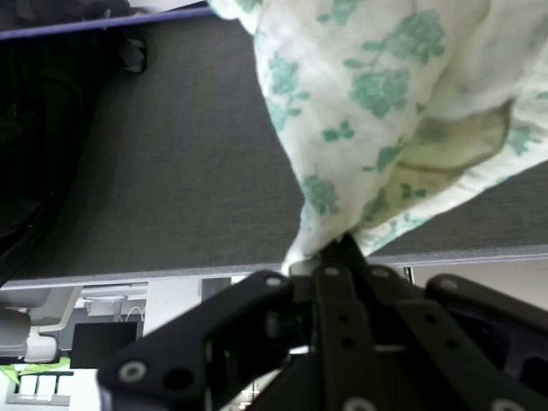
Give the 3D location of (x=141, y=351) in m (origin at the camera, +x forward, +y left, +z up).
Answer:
(0.090, 0.029, -0.032)

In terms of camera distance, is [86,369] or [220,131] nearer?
[220,131]

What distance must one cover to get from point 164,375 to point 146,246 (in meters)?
0.474

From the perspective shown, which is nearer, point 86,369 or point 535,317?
point 535,317

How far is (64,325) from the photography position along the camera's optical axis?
280.5cm

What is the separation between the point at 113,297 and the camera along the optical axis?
3.478m

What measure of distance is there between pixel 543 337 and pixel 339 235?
0.068 metres

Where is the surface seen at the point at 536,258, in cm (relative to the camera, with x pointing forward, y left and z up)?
(42.8, -26.1, -5.3)

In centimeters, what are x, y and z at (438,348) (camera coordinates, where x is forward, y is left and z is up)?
(8.9, -3.4, -3.0)

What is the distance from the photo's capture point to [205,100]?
23.12 inches

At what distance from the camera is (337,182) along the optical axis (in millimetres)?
146

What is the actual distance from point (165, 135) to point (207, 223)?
154 millimetres

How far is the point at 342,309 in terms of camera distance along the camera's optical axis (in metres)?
0.102

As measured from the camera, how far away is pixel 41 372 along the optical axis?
349.4 centimetres

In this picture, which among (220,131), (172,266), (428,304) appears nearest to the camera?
(428,304)

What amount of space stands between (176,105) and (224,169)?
0.135 meters

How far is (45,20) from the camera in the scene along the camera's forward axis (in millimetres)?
593

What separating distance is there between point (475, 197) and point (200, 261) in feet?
1.045

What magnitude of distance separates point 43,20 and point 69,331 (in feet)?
11.188

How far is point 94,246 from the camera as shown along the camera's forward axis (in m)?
0.557

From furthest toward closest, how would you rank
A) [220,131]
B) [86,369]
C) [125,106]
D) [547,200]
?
[86,369], [125,106], [220,131], [547,200]

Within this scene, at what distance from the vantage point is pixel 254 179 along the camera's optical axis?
525mm

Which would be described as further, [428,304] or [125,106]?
[125,106]
